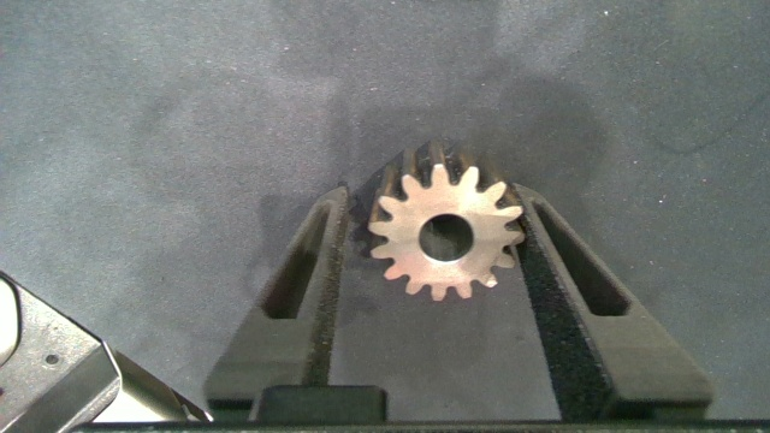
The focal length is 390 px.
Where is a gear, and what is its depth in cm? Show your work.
Location: (445, 208)
Endpoints: (375, 200), (506, 248)
Span in the image = √((506 - 375)² + (248 - 200)²) = 140 px
Physical span ≈ 3.9 cm
Depth = focal length · physical span / span in the image = 390 · 3.9 / 140 = 10.9 cm
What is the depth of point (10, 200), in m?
0.135
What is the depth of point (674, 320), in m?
0.142
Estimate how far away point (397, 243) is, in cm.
11.2
